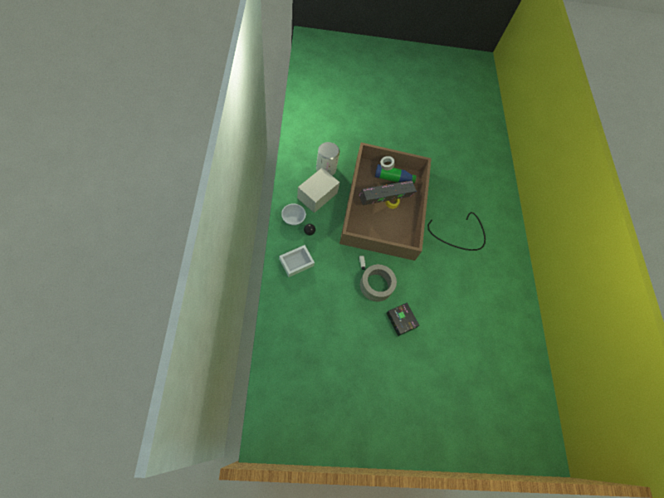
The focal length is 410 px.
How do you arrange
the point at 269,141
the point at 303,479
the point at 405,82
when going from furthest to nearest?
1. the point at 269,141
2. the point at 405,82
3. the point at 303,479

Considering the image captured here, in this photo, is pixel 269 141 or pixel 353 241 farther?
pixel 269 141

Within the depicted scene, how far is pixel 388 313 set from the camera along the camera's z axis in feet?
4.13

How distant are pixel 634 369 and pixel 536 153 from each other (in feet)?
2.60

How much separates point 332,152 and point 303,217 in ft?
0.80

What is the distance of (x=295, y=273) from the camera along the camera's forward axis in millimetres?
1290

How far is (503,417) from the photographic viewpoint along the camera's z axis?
1.18 meters

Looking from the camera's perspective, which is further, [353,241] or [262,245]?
[262,245]

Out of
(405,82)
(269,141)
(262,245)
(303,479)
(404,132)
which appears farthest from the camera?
(269,141)

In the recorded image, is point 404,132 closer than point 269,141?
Yes

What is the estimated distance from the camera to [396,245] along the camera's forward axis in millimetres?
1299

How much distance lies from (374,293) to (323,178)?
428 millimetres

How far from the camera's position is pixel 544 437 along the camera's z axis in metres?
1.17

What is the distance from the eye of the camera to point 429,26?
69.62 inches

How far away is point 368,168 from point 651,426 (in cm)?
107.9

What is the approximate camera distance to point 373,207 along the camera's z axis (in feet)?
4.71

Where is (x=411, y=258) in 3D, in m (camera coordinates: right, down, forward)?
(0.264, 0.032, 1.358)

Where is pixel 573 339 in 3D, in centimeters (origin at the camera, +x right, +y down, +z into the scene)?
(69.4, 25.8, 116.9)

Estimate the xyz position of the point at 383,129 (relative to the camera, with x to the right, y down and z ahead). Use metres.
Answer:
(0.200, -0.467, 1.597)

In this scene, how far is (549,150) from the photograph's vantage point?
1.37 metres

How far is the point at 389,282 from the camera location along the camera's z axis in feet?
4.25

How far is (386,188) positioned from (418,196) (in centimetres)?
15.6

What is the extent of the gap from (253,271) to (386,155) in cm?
107.8
